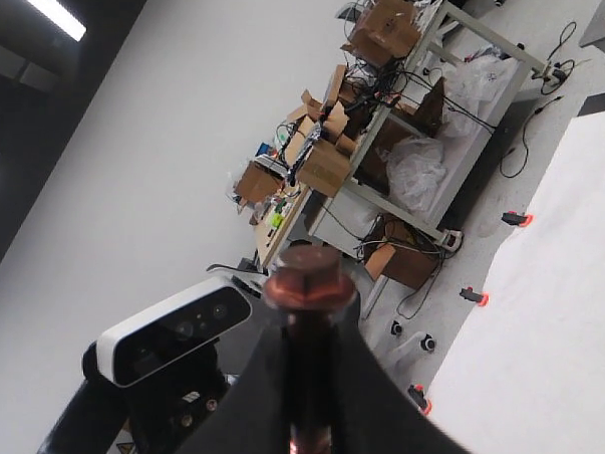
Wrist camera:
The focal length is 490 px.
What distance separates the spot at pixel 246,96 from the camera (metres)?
about 3.63 meters
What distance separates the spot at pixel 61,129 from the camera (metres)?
about 3.69 meters
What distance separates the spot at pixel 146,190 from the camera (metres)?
about 3.63 meters
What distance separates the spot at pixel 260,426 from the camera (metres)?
about 0.08 meters
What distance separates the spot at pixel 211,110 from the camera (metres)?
about 3.62 meters
